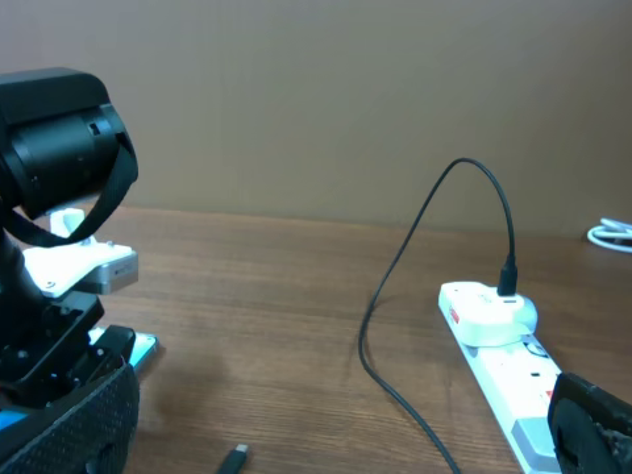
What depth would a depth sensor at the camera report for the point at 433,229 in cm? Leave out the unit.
62.8
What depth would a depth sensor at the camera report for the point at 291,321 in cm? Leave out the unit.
42.4
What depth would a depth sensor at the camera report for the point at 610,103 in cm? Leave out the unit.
52.6
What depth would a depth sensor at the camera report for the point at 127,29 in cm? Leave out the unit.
57.8
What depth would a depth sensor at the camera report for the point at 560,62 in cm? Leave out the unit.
51.5
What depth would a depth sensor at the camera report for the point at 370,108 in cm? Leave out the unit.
57.5
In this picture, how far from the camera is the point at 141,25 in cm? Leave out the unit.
57.3
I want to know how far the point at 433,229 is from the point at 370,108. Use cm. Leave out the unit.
19.9
